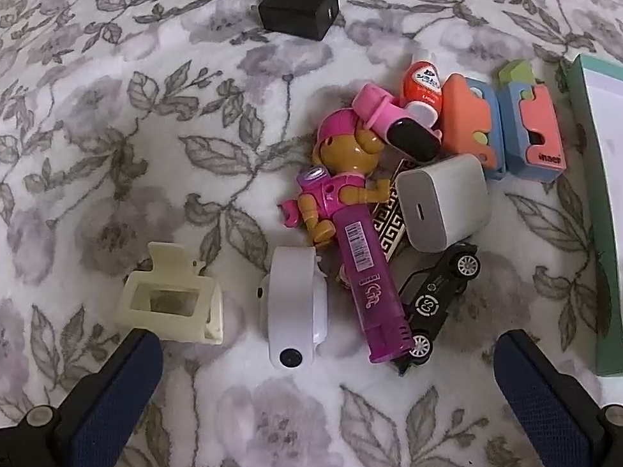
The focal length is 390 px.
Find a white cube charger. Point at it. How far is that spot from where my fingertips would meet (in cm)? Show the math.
Where the fingertips would meet: at (325, 323), depth ≈ 13.1 cm
White cube charger: at (443, 207), depth ≈ 18.1 cm
Forward = object depth - fingertip depth = 18.1 - 13.1 = 5.0 cm
Right of the fingertips ≈ 5.6 cm
Down from the fingertips ≈ -4.1 cm
Distance = √(forward² + right² + down²) = √(5.0² + 5.6² + (-4.1)²) = 8.6 cm
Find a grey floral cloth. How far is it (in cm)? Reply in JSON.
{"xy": [73, 140], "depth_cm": 25.5}
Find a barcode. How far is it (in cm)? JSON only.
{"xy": [359, 247], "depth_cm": 18.7}
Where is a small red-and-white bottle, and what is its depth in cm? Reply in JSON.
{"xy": [424, 85], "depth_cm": 22.4}
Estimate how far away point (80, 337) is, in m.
0.199
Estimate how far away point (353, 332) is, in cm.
19.9
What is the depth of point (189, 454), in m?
0.172
